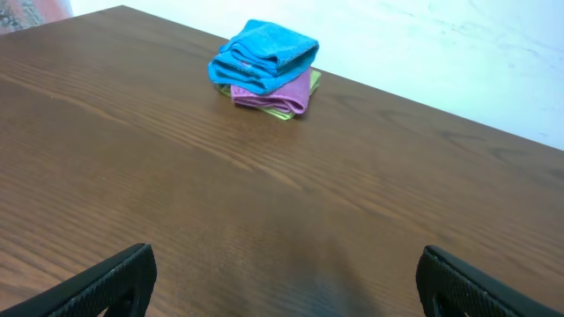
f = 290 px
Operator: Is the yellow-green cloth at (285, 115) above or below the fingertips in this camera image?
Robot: In the camera image, the yellow-green cloth at (285, 115) is above the fingertips.
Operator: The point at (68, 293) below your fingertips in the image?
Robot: Yes.
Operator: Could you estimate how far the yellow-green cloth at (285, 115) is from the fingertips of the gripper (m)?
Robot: That's about 0.350 metres.
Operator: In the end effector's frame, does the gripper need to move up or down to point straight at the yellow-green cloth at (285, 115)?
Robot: The gripper should go down.
